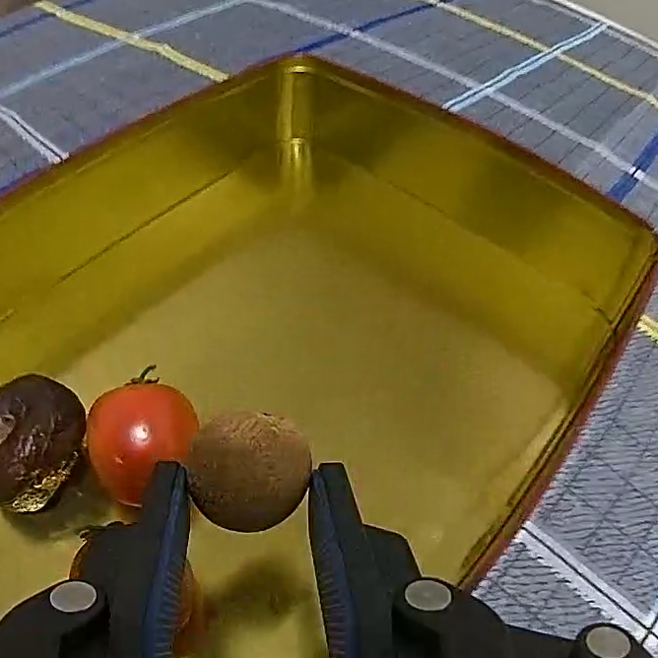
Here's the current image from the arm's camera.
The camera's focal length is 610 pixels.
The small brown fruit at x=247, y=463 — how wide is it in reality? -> Approx. 2.4 centimetres.
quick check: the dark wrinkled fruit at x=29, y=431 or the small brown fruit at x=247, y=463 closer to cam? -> The small brown fruit.
